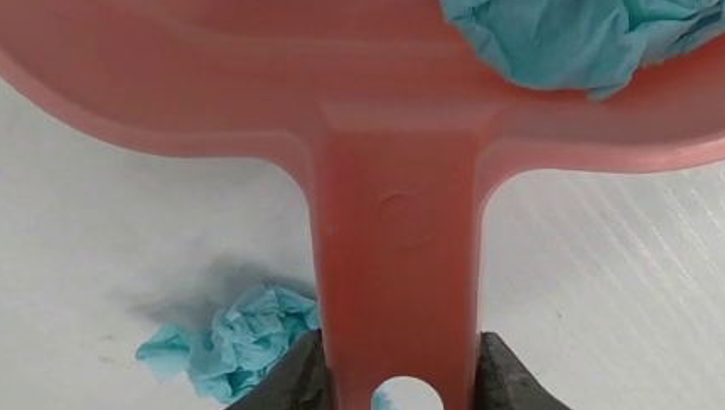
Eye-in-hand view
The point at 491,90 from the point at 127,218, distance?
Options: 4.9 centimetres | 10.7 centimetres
10.7 centimetres

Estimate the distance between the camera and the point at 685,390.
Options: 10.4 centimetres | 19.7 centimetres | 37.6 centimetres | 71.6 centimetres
19.7 centimetres

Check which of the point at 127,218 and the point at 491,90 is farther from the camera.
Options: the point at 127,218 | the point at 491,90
the point at 127,218

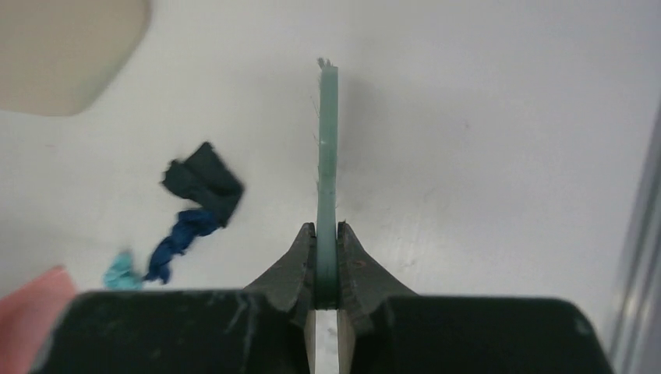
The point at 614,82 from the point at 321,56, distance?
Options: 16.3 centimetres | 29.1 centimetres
29.1 centimetres

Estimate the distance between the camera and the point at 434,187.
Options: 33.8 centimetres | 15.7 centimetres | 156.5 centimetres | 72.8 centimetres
33.8 centimetres

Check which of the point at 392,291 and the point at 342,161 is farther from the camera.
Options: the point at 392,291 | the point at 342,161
the point at 342,161

